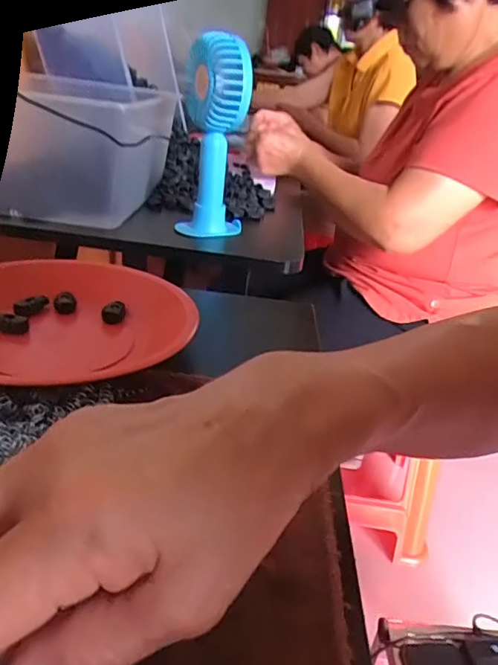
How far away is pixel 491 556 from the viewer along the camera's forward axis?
3.514ft

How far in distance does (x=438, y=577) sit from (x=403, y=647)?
0.511 meters

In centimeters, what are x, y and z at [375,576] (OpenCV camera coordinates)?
(27.9, 53.6, 113.5)

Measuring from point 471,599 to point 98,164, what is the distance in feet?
3.624

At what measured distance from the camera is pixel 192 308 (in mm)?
390

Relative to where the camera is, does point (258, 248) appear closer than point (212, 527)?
No

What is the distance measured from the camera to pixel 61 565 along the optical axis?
127mm

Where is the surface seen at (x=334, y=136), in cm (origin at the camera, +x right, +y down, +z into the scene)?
(25.5, -58.6, 154.2)

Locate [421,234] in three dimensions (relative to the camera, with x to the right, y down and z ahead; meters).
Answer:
(0.266, -0.150, 0.793)

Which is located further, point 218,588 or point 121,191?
point 121,191

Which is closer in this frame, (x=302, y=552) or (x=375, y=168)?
(x=302, y=552)

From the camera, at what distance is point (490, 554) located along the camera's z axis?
1072 mm

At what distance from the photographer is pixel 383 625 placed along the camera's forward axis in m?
0.685

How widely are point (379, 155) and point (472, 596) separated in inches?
36.48

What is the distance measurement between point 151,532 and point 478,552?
1127 mm

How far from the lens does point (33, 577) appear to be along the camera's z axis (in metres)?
0.126

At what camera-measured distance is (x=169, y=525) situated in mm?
140

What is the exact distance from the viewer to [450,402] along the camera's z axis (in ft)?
0.768

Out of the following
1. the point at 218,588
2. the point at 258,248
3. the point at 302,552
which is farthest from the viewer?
the point at 258,248

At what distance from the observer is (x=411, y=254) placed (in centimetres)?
83.5

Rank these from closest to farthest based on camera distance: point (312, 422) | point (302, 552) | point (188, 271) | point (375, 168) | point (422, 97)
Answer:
point (312, 422), point (302, 552), point (188, 271), point (422, 97), point (375, 168)

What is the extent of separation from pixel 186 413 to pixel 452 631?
679 mm

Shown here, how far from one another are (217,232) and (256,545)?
0.534 meters
